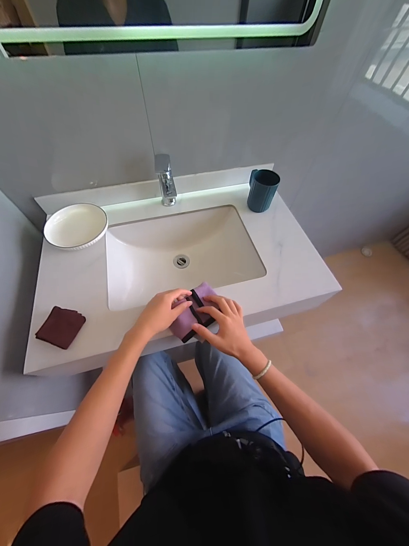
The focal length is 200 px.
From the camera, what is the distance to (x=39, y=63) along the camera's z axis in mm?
516

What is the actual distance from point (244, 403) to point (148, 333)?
1.294 ft

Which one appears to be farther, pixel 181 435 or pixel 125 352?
pixel 181 435

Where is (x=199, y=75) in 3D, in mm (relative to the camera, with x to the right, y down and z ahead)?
(-13, -503, 517)

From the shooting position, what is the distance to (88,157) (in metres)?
0.698

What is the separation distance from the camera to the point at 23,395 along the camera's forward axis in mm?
512

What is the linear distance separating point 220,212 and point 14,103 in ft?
2.107

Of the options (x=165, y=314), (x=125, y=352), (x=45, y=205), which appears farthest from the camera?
(x=45, y=205)

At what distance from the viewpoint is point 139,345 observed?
408 mm

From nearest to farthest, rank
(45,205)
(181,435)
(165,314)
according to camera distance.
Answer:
(165,314)
(181,435)
(45,205)

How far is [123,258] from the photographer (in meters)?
0.638

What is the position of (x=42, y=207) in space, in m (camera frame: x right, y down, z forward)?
(-0.511, -0.207, 0.639)

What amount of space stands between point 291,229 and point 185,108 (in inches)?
18.62

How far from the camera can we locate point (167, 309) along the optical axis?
1.489 ft

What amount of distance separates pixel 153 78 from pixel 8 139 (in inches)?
16.68

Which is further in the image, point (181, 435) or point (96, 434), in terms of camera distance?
point (181, 435)

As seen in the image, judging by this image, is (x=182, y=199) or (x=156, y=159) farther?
(x=182, y=199)

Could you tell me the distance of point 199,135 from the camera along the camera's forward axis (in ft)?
2.100

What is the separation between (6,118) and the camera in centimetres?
52.7

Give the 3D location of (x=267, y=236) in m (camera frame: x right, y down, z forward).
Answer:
(0.201, -0.117, 0.648)

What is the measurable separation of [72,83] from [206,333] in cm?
78.3

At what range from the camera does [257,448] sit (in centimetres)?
46.6

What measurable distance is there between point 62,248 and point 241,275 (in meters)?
0.537
